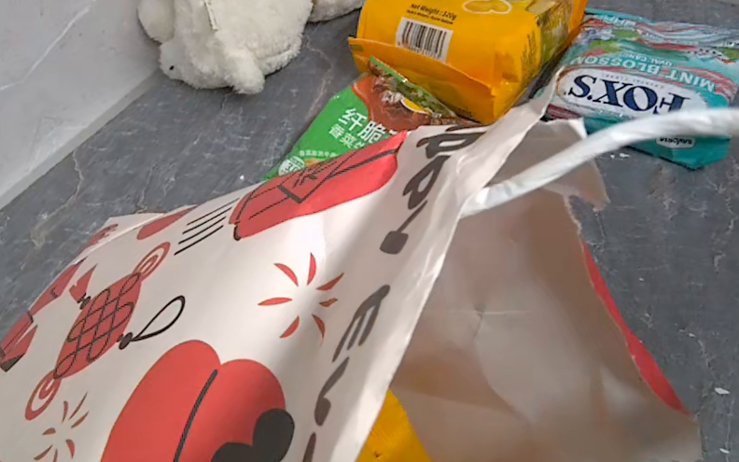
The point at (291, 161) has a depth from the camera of 45.5 cm.
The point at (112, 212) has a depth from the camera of 47.2 cm.
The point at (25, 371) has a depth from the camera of 19.0 cm.
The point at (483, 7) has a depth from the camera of 49.1 cm.
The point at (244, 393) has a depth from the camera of 12.6 cm.
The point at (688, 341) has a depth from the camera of 37.7 cm.
